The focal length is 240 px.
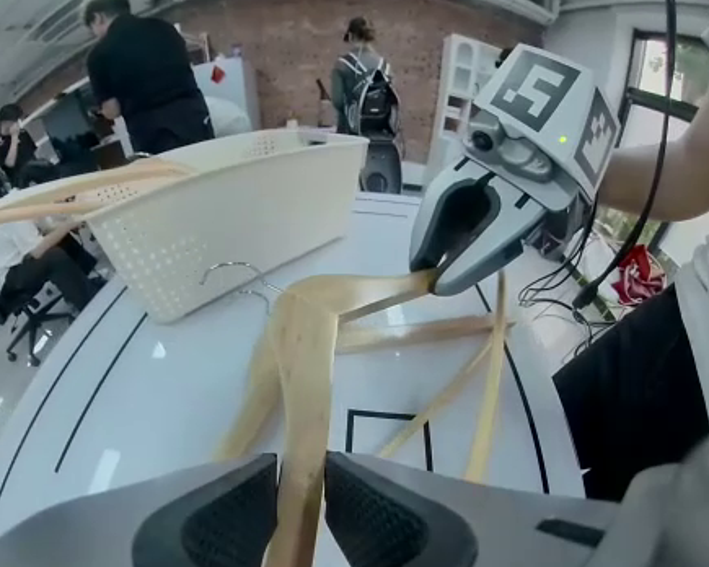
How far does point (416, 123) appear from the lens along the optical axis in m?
3.060

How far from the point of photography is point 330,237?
1.239 ft

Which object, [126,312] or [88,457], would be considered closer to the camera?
[88,457]

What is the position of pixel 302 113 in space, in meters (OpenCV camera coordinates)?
(-0.566, -2.191, 2.902)

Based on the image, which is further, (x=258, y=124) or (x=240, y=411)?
(x=258, y=124)

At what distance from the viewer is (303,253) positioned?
35.4cm

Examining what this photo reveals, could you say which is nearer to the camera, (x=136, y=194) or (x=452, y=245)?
(x=136, y=194)

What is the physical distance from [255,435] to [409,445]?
122 mm

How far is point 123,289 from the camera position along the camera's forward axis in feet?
0.879

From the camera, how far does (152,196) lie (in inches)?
6.22

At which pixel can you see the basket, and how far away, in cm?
(255,212), 25.1 cm

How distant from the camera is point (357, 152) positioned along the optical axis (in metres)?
0.330

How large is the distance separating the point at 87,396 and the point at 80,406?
1.3 centimetres

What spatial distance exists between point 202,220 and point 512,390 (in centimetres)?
34.6

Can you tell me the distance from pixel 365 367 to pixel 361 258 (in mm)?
191

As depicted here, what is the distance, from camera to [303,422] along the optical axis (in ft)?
0.330

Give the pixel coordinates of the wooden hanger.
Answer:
(310, 339)

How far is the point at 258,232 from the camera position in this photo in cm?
26.9

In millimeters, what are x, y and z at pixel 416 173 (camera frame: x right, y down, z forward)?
(876, -1523, 3439)
